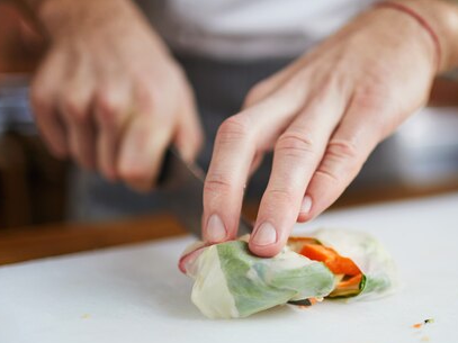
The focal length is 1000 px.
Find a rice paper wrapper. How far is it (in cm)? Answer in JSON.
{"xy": [279, 274], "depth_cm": 47.2}
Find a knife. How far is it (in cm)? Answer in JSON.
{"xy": [187, 192], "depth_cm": 59.8}
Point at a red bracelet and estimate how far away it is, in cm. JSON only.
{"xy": [420, 23], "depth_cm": 58.4}
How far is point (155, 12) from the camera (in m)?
0.776
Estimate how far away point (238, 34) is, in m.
0.757
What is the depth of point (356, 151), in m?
0.531
